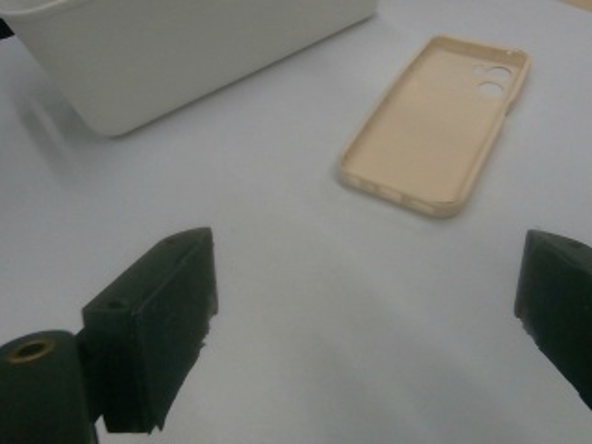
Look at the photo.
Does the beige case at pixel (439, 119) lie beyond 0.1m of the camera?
Yes.

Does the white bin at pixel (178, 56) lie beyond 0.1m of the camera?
Yes.

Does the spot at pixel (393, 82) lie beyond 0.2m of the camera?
Yes.

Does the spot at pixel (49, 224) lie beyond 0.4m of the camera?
No.

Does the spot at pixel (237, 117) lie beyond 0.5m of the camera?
No.

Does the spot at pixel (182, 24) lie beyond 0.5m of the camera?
No.

